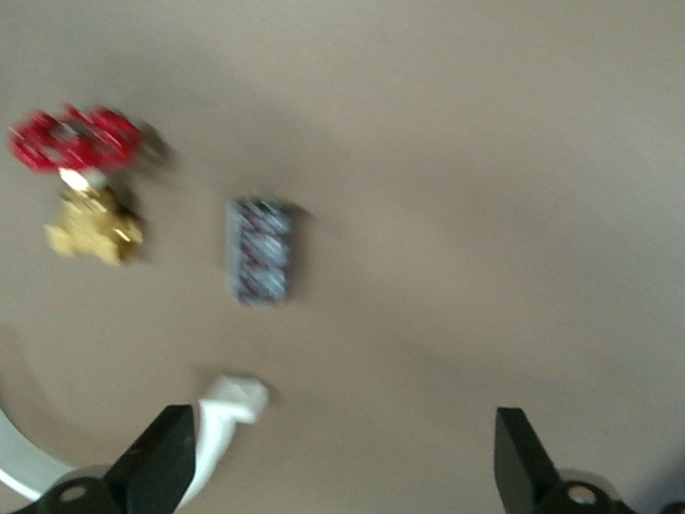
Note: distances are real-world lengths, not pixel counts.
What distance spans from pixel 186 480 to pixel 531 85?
0.680ft

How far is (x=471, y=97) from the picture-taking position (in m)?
0.239

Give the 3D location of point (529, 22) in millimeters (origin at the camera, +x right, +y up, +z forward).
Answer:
(83, 104, 225)

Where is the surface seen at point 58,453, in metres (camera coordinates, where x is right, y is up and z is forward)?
(-0.178, -0.123, 0.348)

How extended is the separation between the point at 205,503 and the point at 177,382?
88 mm

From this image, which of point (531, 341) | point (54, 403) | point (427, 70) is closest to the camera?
point (427, 70)

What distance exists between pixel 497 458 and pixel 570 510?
0.048m

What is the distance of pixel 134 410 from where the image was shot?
12.91 inches

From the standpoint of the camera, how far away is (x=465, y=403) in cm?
29.4

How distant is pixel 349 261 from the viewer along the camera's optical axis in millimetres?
276

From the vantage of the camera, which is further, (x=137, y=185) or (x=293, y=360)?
(x=293, y=360)

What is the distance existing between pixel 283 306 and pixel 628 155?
0.188 metres

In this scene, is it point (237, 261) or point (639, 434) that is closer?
point (237, 261)

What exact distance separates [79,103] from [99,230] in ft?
0.212

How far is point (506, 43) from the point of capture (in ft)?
0.751

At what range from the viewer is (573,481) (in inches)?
4.35

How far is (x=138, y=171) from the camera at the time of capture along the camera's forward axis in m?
0.276

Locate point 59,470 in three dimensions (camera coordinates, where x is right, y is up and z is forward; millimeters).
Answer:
(-176, -133, 345)

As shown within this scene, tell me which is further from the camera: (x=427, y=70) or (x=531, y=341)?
(x=531, y=341)

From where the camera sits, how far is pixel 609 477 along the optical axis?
0.973 feet

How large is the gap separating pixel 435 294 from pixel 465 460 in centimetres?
10.5

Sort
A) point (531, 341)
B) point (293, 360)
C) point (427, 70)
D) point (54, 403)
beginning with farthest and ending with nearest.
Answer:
1. point (54, 403)
2. point (293, 360)
3. point (531, 341)
4. point (427, 70)

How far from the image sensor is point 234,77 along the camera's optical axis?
252mm
